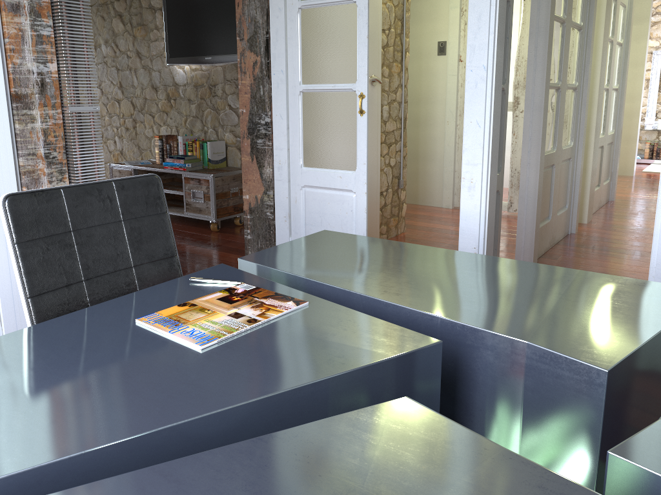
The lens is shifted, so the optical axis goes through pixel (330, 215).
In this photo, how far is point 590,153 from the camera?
16.2ft

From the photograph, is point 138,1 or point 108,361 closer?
point 108,361

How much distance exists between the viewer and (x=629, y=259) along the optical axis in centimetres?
396

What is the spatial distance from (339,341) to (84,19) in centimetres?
145

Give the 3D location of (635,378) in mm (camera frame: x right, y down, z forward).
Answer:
(578, 310, 1084)

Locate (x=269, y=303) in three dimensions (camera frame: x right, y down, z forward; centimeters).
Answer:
(-14, 20, 129)

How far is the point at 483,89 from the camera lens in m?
2.51

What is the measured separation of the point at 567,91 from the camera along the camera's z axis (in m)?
4.99

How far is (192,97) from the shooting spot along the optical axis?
5388 millimetres

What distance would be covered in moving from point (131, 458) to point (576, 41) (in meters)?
4.45

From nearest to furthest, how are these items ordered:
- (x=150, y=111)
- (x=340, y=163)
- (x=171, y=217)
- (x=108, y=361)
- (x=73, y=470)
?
1. (x=73, y=470)
2. (x=108, y=361)
3. (x=340, y=163)
4. (x=171, y=217)
5. (x=150, y=111)

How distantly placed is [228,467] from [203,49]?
469 cm

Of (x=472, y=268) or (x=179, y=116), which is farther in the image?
(x=179, y=116)

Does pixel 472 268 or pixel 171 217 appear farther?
pixel 171 217

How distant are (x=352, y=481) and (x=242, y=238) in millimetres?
3970

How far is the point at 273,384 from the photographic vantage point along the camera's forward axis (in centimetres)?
94

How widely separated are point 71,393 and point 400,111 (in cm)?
387

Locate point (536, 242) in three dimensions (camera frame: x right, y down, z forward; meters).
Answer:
(1.35, 0.18, 3.75)

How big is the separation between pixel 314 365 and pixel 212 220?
383 centimetres

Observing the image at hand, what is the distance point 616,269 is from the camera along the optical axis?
147 inches

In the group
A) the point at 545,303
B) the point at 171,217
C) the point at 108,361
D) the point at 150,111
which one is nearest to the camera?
the point at 108,361

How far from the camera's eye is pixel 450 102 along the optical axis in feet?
18.3

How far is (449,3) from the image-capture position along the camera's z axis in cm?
542
